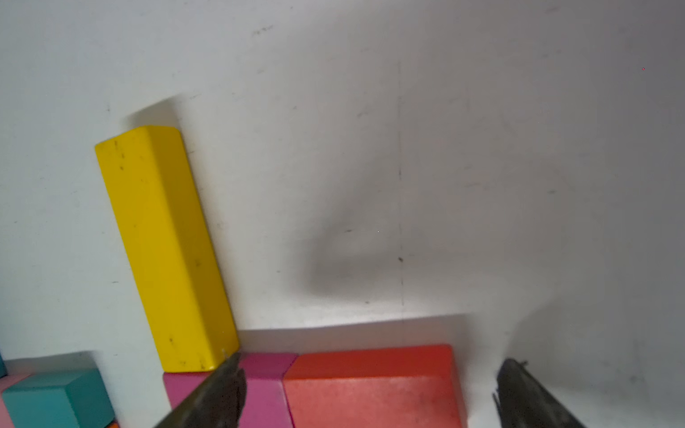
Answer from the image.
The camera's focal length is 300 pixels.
Prompt: Distance between the point at 486,291 and the point at 343,135 please
Report lengths in centimeters.
Response: ~6.8 centimeters

Prompt: The point at 486,291 is how far from the camera, in centimeters?
Response: ~9.7 centimeters

Prompt: Which is nearer to us in this shot, the point at 288,35 or the point at 617,199?
Response: The point at 617,199

